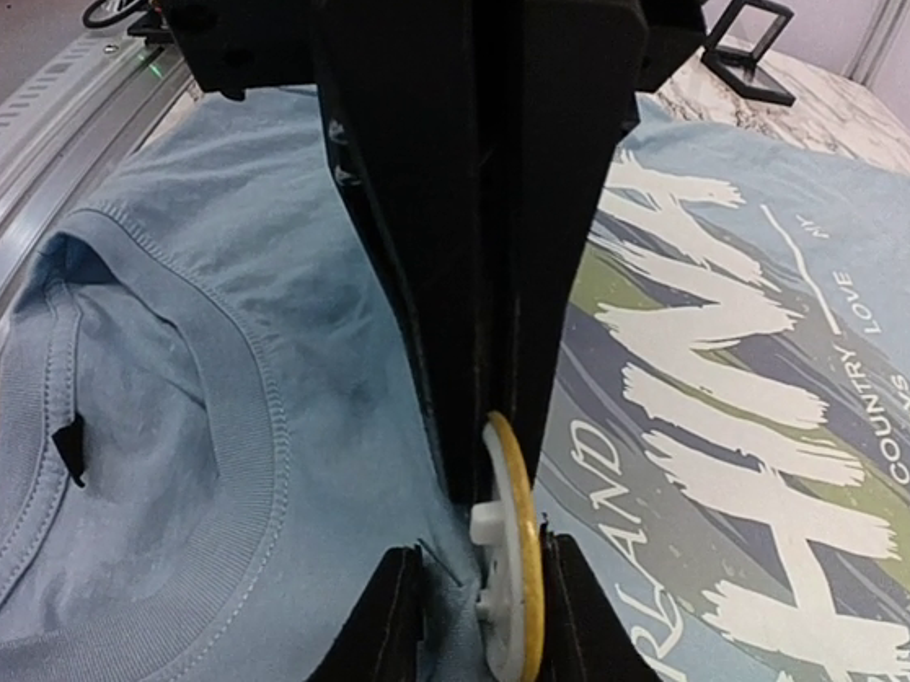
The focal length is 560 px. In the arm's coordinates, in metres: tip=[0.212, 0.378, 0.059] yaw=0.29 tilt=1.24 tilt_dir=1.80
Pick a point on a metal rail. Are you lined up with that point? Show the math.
Metal rail: pixel (110, 115)
Where the gripper would land if lowered straight down: (468, 570)
Gap right in the picture ≈ -0.190 m
Gap up in the picture ≈ 0.224 m
Picture right, in the arm's axes = (cos(yaw), sin(yaw)) = (cos(0.29), sin(0.29)) = (0.958, 0.286)
Picture up, in the arm's axes = (-sin(yaw), cos(yaw)) = (-0.286, 0.958)
Move = gap right × picture right + gap up × picture up = -0.190 × (0.958, 0.286) + 0.224 × (-0.286, 0.958) = (-0.246, 0.160) m
Target = tip + move = (0.212, 0.378) + (-0.246, 0.160) = (-0.034, 0.538) m
Distance to move = √((-0.246)² + 0.160²) = 0.293 m
Lined up (within 0.02 m)? 0.293 ≥ 0.02, so no
